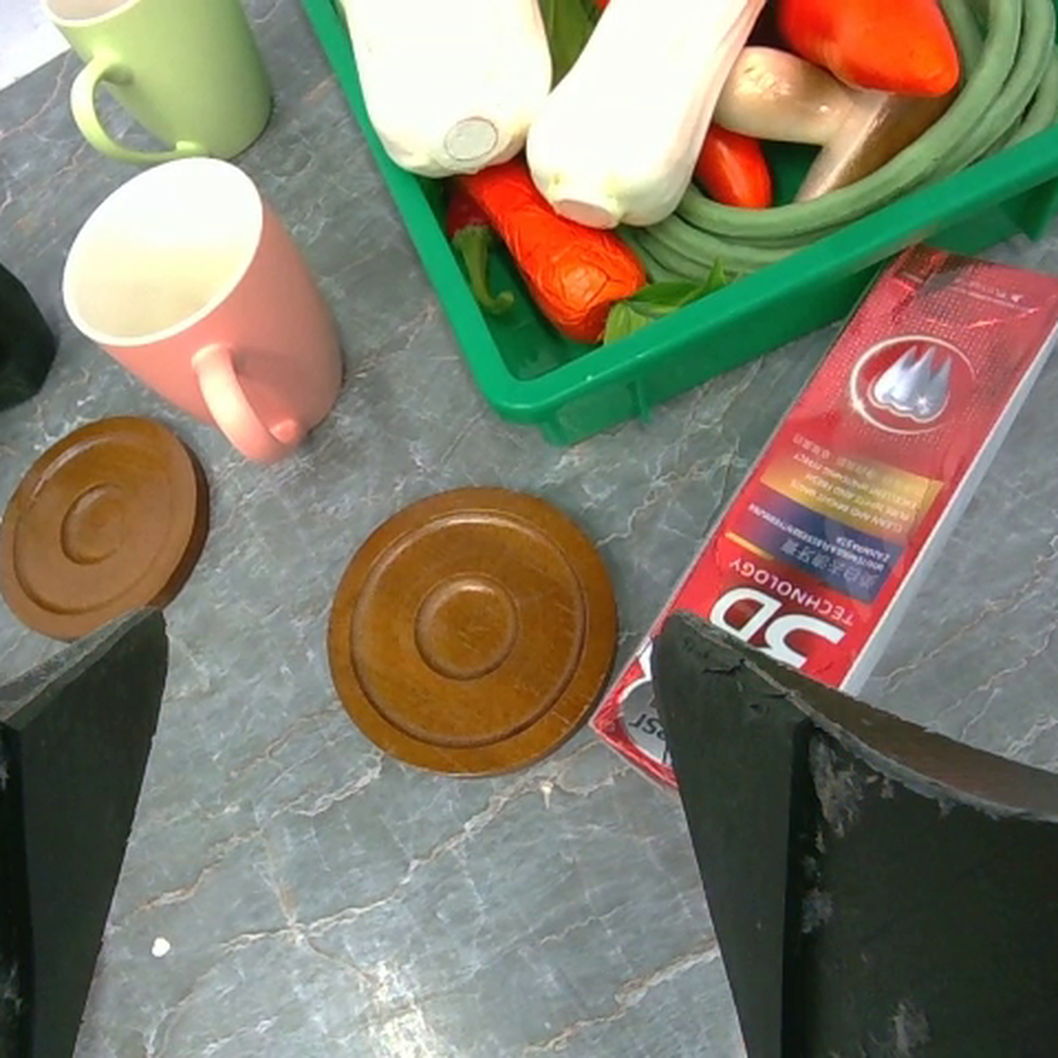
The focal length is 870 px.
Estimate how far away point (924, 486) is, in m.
0.255
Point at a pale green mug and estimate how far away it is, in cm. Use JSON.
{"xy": [179, 60], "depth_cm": 40.8}
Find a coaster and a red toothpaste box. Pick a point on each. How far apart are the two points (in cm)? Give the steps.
Coaster: pixel (472, 629), depth ≈ 32.1 cm
Red toothpaste box: pixel (810, 567), depth ≈ 25.9 cm
Offset in the image plane ≈ 10.1 cm
Depth offset = 32.1 − 25.9 = 6.2 cm
Total distance = √(offset in the image plane² + depth offset²) = √(10.1² + 6.2²) = 11.9 cm
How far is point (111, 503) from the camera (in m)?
0.399
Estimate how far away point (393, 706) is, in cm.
31.8
